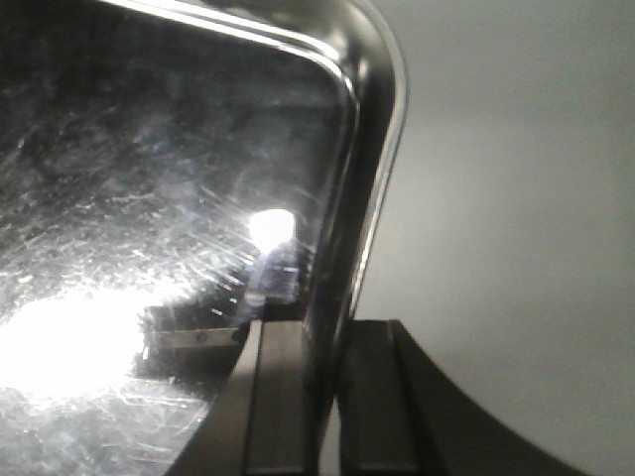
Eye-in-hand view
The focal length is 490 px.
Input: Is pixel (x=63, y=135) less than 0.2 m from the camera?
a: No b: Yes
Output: b
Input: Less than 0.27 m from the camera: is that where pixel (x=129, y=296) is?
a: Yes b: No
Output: a
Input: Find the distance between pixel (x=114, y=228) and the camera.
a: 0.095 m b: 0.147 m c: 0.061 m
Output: b
